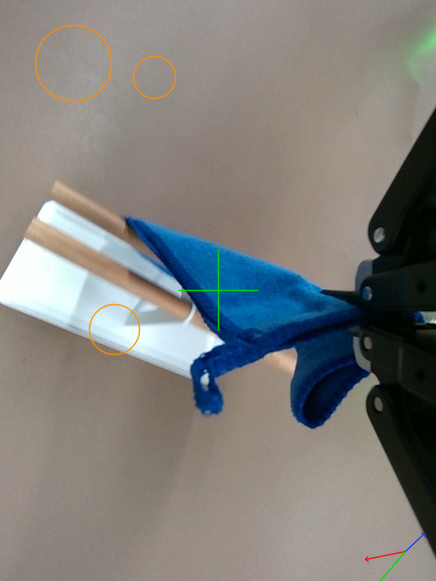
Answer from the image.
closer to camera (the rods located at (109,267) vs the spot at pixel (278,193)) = rods located at (109,267)
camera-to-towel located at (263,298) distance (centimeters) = 16.3
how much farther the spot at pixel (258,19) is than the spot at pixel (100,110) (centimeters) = 15.6
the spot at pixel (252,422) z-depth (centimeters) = 43.8
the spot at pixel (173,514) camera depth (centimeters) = 37.0
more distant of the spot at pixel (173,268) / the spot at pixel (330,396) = spot at pixel (173,268)
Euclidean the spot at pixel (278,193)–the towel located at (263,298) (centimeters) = 38.2
